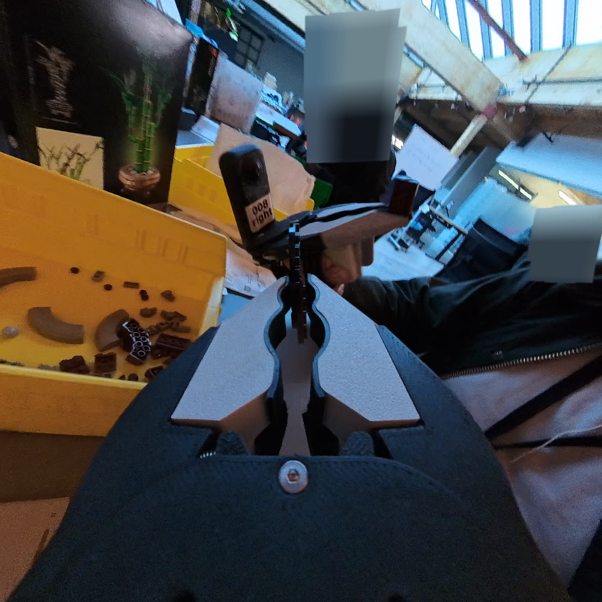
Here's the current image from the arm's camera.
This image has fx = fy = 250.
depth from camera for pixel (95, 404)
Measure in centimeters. 15.6 cm or so.
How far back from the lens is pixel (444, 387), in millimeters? Looks like 72 mm.
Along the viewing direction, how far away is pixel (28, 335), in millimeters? Somewhere near 224 mm.
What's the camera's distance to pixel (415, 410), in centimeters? Depth: 6.6 cm.
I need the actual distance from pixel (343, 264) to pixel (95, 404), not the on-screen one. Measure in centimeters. 20.4 cm or so.
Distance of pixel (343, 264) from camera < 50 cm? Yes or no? Yes
